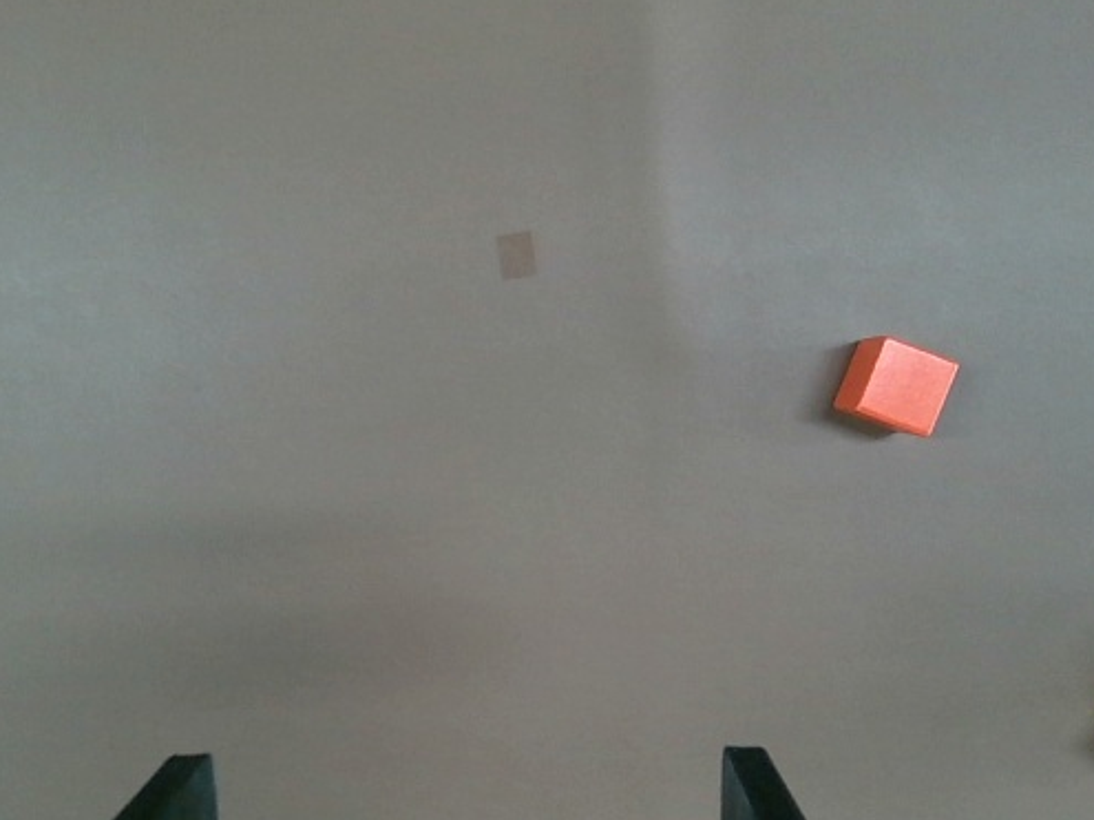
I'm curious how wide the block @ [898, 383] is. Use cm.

About 6.1 centimetres.

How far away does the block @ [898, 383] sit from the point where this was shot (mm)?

527 millimetres.

